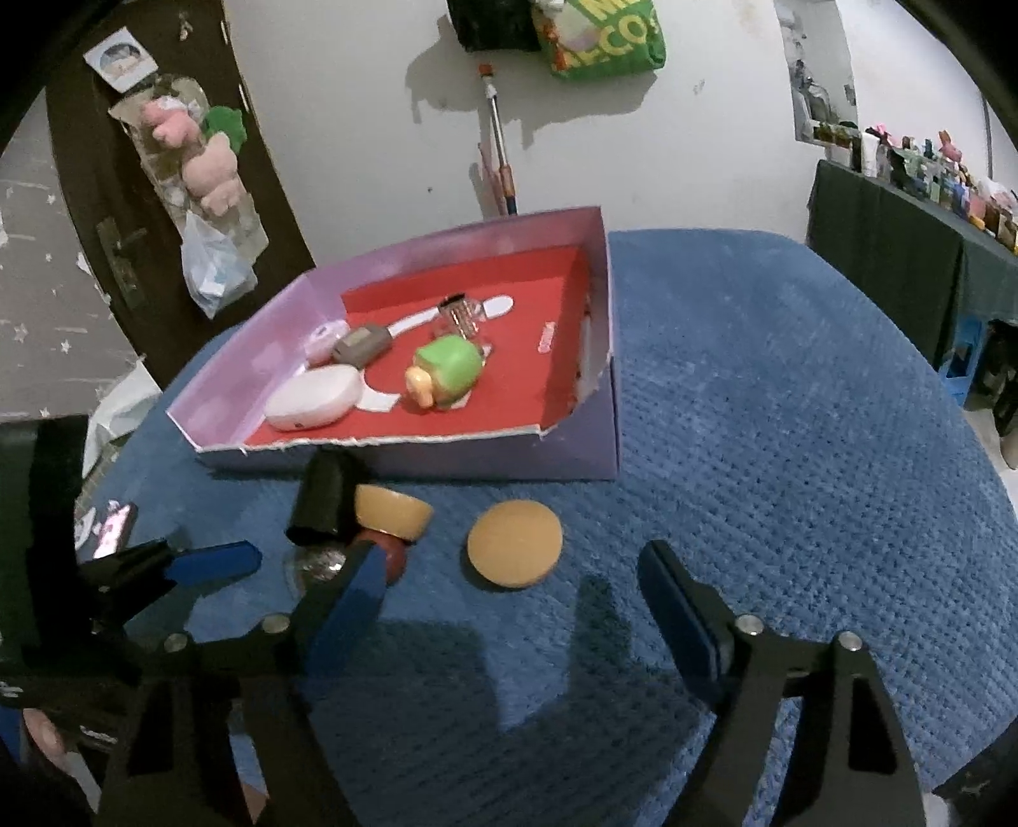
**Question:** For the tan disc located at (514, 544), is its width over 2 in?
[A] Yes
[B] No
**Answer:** [B]

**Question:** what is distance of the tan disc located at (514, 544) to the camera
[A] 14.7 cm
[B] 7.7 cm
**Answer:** [A]

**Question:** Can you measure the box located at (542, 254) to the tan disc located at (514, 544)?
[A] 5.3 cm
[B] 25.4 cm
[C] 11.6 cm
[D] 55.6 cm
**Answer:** [B]

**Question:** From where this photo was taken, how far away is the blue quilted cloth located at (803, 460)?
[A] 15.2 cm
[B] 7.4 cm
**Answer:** [A]

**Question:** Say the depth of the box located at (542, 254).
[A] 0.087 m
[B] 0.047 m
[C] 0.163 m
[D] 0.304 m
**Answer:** [D]

